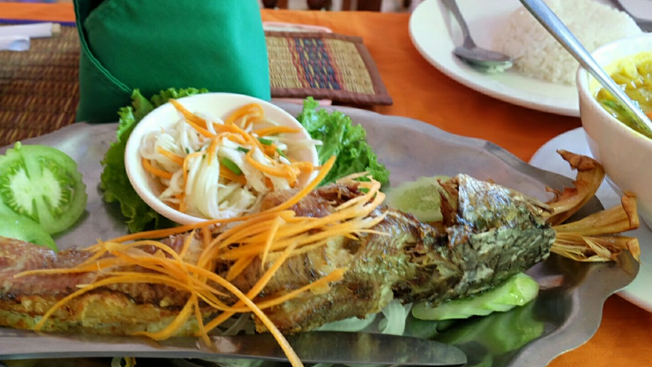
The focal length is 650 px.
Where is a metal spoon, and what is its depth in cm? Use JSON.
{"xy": [468, 42], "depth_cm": 47.2}
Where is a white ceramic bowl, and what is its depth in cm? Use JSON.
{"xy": [202, 109], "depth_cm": 37.1}
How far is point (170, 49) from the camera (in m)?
0.362
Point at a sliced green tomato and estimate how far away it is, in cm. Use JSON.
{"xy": [482, 301], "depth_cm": 28.8}
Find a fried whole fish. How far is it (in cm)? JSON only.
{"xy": [364, 285], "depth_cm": 26.8}
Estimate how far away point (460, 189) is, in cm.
27.8
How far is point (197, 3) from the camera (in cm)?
35.0
